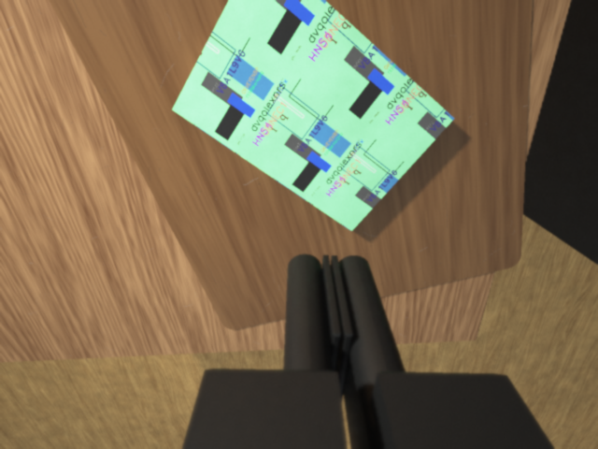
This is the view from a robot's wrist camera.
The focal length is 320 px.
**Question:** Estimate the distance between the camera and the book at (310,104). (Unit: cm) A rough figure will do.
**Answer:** 27 cm

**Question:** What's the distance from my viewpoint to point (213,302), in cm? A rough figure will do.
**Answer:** 39 cm

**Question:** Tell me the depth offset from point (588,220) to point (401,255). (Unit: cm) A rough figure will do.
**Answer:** -23 cm

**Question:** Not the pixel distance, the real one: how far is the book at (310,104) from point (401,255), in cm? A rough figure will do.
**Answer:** 19 cm

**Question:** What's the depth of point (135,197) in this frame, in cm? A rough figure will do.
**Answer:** 32 cm

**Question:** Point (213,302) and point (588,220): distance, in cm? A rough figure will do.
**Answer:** 68 cm

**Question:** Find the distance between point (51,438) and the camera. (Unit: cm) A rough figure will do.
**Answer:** 167 cm

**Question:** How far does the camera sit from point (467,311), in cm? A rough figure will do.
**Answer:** 40 cm

